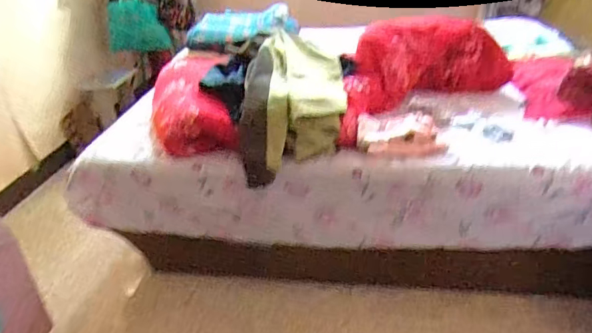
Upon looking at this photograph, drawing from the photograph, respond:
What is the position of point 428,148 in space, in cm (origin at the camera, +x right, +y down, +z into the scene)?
(41.3, -5.5, 148.4)

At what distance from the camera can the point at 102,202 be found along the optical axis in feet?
5.423

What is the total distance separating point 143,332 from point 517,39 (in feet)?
6.338

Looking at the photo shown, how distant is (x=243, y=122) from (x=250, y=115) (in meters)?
0.034

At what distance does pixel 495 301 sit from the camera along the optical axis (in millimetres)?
1474

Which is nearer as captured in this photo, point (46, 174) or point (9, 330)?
point (9, 330)

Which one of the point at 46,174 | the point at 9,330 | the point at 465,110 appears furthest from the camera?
the point at 46,174

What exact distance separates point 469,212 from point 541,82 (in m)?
0.677

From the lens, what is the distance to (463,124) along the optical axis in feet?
5.177

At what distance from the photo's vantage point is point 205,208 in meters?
1.631

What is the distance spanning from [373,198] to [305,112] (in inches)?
13.65

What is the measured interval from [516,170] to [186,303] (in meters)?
1.223

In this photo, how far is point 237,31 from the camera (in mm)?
2167

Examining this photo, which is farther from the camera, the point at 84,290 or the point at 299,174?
the point at 84,290

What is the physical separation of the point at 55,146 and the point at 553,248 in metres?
2.316

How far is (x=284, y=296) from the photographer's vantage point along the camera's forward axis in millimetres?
1716

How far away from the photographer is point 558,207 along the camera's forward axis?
138.0 cm

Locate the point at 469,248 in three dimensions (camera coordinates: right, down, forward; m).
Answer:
(0.541, 0.256, 1.480)

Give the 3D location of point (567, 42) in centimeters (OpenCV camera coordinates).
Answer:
(117.1, -53.5, 204.4)

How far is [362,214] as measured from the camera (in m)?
1.530

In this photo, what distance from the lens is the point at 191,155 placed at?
5.194 feet

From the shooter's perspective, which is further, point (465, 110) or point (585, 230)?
point (465, 110)

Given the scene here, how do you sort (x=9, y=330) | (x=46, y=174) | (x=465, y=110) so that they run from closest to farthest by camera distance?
(x=9, y=330)
(x=465, y=110)
(x=46, y=174)
